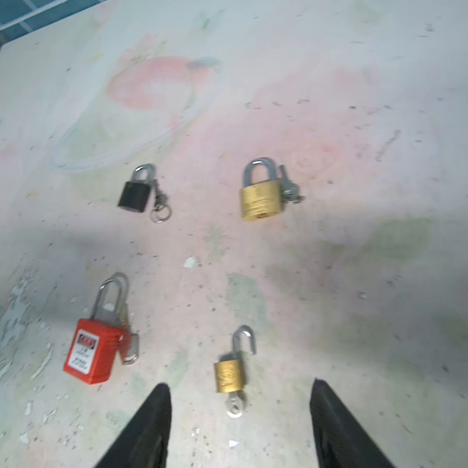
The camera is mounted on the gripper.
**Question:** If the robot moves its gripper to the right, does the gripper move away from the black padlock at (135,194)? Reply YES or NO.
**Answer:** YES

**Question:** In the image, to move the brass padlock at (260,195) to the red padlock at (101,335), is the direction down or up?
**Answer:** down

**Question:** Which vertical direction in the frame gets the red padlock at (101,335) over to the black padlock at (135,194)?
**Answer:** up

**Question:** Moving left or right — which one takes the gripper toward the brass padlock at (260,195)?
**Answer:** right

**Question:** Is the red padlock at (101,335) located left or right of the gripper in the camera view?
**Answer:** left

